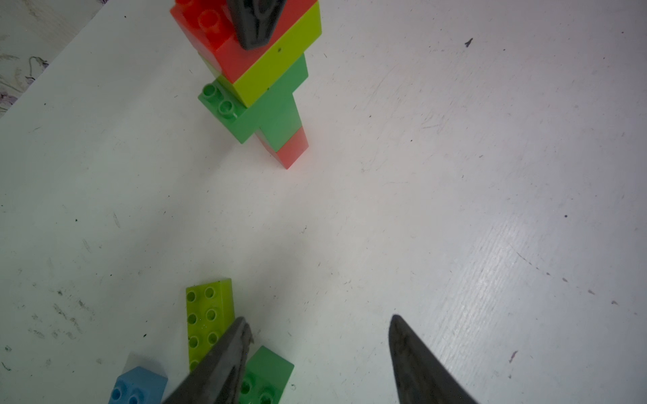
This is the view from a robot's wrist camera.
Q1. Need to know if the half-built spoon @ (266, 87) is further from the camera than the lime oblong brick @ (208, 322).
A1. no

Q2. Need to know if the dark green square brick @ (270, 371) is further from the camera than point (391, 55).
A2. no

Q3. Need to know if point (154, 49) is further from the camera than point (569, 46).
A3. yes

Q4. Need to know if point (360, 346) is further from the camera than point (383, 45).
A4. no

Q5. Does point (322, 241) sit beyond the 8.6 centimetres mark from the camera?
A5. yes

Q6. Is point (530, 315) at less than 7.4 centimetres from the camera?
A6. no

